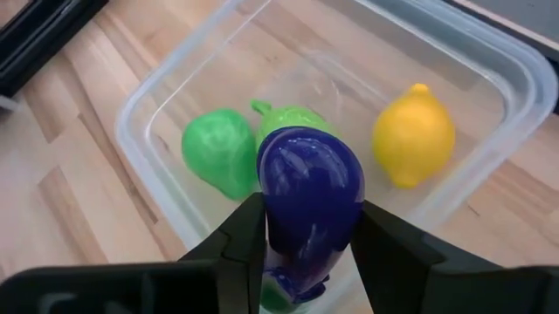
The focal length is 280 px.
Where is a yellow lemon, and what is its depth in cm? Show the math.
Position in the image: (414, 134)
Edge pixels: (381, 164), (446, 111)
Apparent size = √((446 - 381)² + (164 - 111)²) = 84 px
Actual size ≈ 4.4 cm
Distance from the camera = focal length · actual size / apparent size = 280 · 4.4 / 84 = 14.7 cm
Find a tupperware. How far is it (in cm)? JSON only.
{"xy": [328, 56], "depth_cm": 22.4}
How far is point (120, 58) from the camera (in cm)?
29.4
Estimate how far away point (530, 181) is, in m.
0.163
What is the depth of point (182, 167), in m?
0.234
